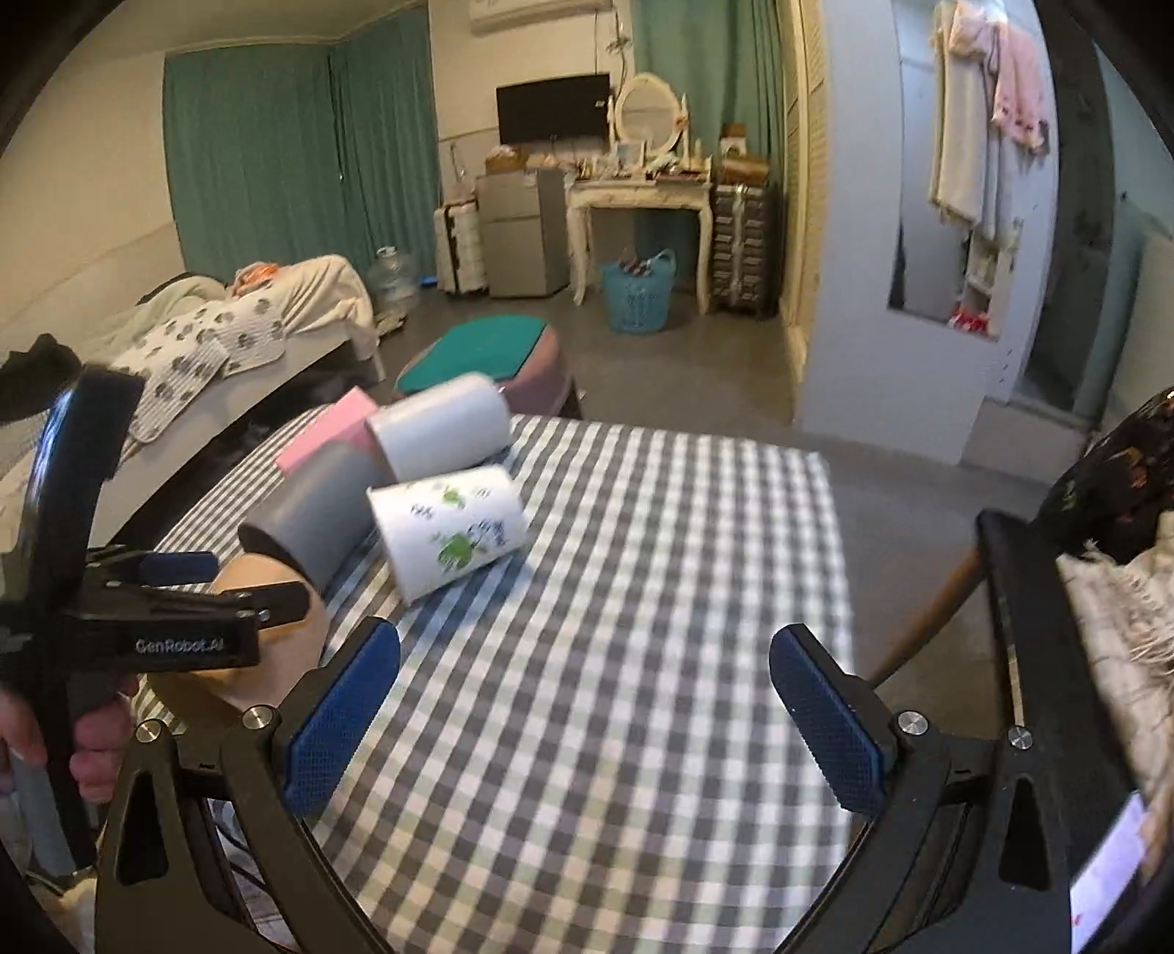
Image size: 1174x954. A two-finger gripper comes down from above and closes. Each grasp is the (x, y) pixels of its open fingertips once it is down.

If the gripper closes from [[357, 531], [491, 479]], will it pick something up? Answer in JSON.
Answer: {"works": false, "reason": "slips"}

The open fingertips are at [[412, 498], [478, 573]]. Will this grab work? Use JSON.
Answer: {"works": true}

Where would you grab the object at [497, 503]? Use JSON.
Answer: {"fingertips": [[380, 550], [528, 509]]}

